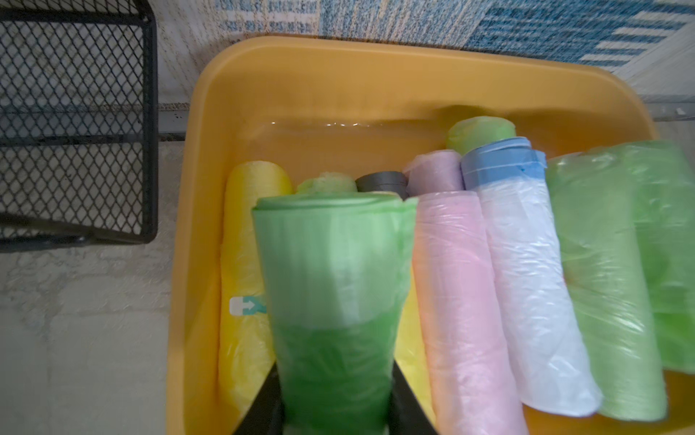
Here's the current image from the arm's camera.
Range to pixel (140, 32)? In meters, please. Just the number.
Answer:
0.140
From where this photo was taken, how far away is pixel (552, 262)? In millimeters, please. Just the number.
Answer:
138
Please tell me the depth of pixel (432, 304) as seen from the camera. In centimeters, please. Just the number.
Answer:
12.5
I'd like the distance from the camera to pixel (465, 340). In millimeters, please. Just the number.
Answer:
120
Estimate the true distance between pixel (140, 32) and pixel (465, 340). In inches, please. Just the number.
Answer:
9.3
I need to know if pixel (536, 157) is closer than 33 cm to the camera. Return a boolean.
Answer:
true
